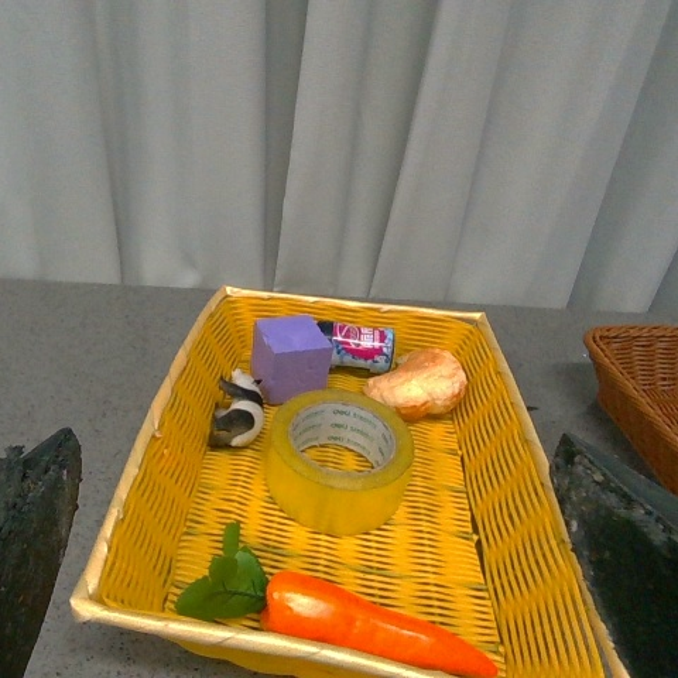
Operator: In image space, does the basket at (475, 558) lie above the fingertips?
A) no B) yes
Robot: A) no
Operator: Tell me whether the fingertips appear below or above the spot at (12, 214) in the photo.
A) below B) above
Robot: A) below
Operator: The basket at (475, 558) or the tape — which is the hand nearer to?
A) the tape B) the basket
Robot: A) the tape
